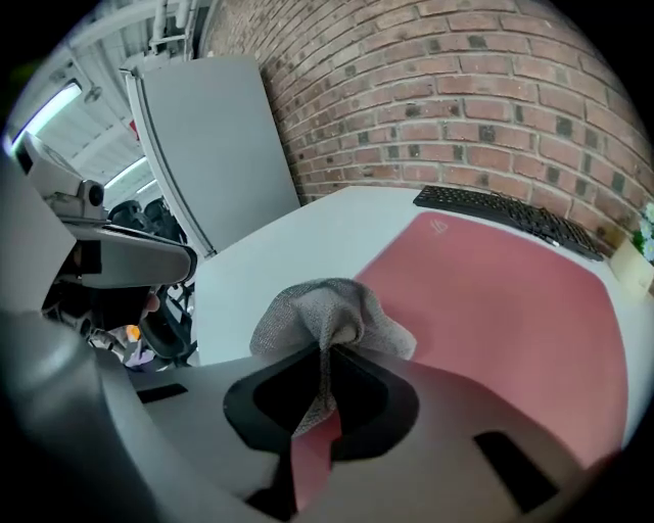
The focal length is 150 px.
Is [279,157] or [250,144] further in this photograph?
[279,157]

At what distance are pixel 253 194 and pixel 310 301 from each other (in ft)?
2.214

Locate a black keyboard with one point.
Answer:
(506, 212)

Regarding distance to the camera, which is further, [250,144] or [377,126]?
[250,144]

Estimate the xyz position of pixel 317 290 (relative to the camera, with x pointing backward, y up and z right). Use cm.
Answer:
(-12.2, -2.0, -0.8)

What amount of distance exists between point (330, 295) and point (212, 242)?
2.156 ft

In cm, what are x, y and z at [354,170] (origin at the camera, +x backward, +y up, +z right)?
(-52.1, 36.2, 9.9)

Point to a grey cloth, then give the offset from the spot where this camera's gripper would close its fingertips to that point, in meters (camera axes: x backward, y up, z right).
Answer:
(328,313), offset (-0.002, 0.019, 0.007)

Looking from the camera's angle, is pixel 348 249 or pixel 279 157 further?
pixel 279 157

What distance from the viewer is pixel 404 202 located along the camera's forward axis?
330mm

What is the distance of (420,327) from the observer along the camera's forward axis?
0.383 ft

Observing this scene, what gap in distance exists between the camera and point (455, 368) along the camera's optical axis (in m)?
0.083

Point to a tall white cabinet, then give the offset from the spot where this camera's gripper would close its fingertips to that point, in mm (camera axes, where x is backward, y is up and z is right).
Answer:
(209, 142), offset (-294, 521, -438)

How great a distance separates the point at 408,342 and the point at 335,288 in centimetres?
7.5

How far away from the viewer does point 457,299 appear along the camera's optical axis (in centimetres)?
12.4

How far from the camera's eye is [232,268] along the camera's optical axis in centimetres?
27.7

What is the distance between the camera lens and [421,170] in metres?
0.360

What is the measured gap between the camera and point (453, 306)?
120 mm

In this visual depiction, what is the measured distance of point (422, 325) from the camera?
11.7 cm

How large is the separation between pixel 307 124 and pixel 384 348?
2.593 feet
